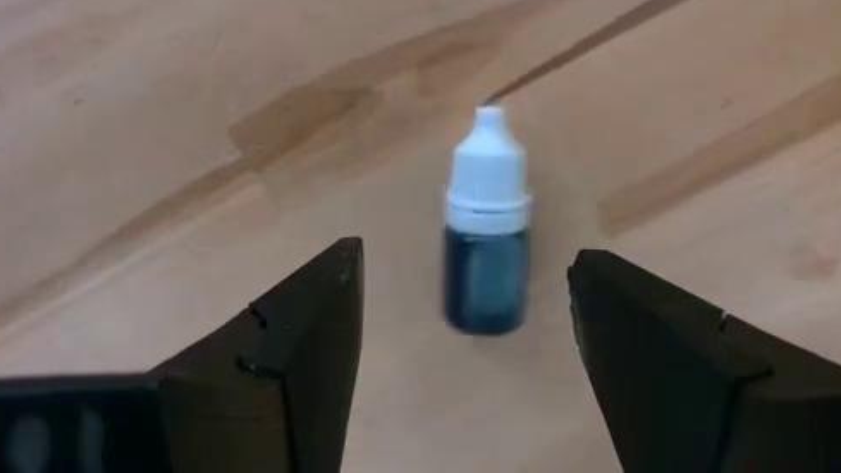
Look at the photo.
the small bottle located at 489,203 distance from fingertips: 0.5 in.
